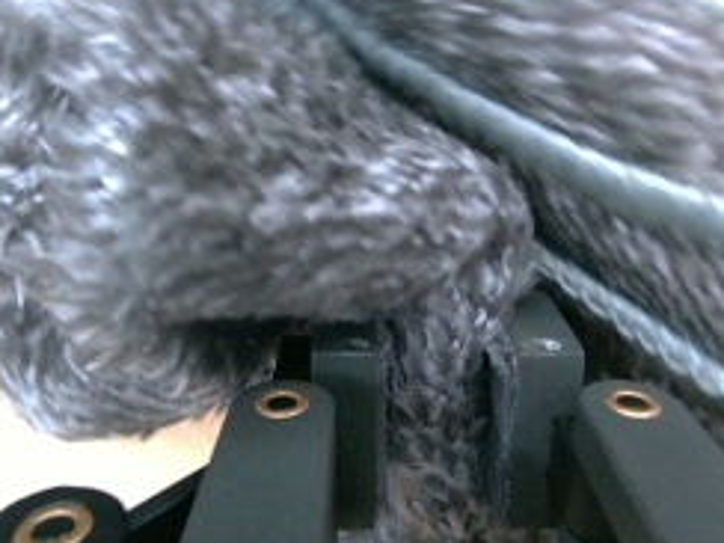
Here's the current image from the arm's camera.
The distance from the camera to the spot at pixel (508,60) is 8.6 centimetres.
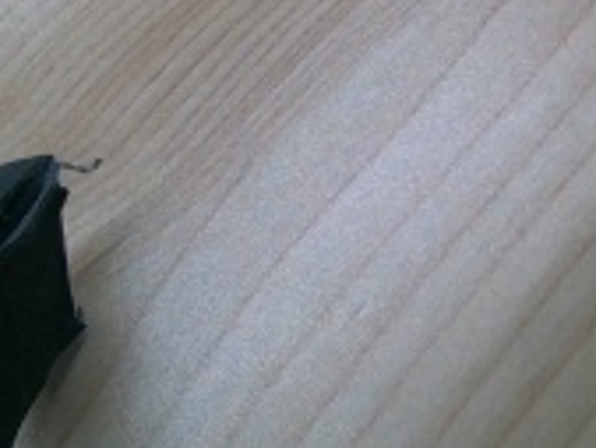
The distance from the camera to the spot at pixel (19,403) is 8.0 centimetres.
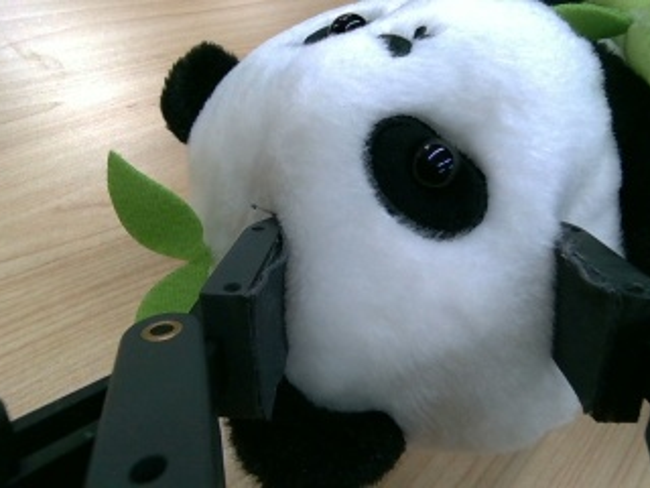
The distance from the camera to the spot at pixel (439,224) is 7.7 centimetres.
